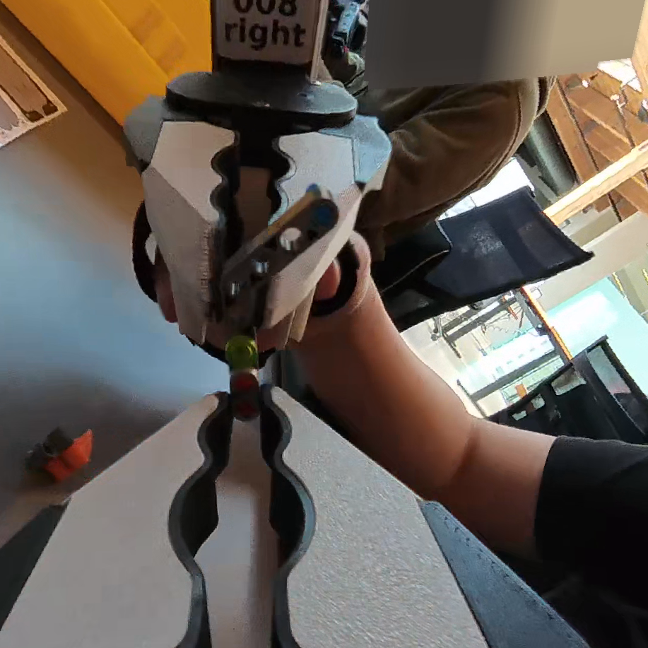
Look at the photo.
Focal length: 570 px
[INFO] more remote of point (491, 268) and point (105, 461): Point (491, 268).
[INFO] more remote of point (428, 644) and point (49, 244): Point (49, 244).
[INFO] more remote of point (528, 568) and point (114, 350): Point (528, 568).
[INFO] point (69, 13) camera range: 40.3cm.
[INFO] point-to-point distance point (528, 568)–point (491, 268): 95.7cm.
